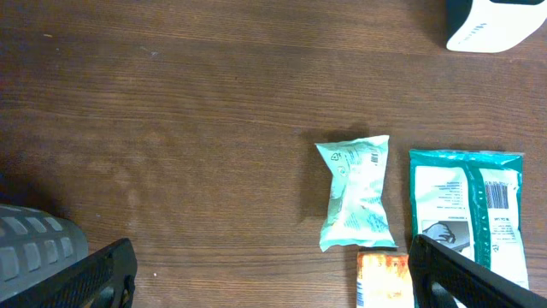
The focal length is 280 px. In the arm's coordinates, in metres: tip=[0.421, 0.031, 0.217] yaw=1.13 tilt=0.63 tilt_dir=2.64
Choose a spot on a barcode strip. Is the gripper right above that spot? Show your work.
Barcode strip: at (497, 188)
Spot straight below the gripper: (263, 217)
Gap right in the picture ≈ 0.274 m
Gap up in the picture ≈ 0.035 m
Picture right, in the arm's axes = (cos(yaw), sin(yaw)) = (cos(1.13), sin(1.13)) = (0.427, 0.904)
Picture up, in the arm's axes = (-sin(yaw), cos(yaw)) = (-0.904, 0.427)
Move = gap right × picture right + gap up × picture up = 0.274 × (0.427, 0.904) + 0.035 × (-0.904, 0.427) = (0.085, 0.263) m
Goal = tip + move = (0.421, 0.031) + (0.085, 0.263) = (0.506, 0.294) m
Distance to move = √(0.085² + 0.263²) = 0.276 m
Lined up (within 0.02 m)? 0.276 ≥ 0.02, so no
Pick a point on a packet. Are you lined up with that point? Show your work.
Packet: at (355, 158)
Spot straight below the gripper: (263, 217)
Gap right in the picture ≈ 0.096 m
Gap up in the picture ≈ 0.064 m
Picture right, in the arm's axes = (cos(yaw), sin(yaw)) = (cos(1.13), sin(1.13)) = (0.427, 0.904)
Picture up, in the arm's axes = (-sin(yaw), cos(yaw)) = (-0.904, 0.427)
Move = gap right × picture right + gap up × picture up = 0.096 × (0.427, 0.904) + 0.064 × (-0.904, 0.427) = (-0.017, 0.114) m
Goal = tip + move = (0.421, 0.031) + (-0.017, 0.114) = (0.404, 0.145) m
Distance to move = √((-0.017)² + 0.114²) = 0.115 m
Lined up (within 0.02 m)? 0.115 ≥ 0.02, so no
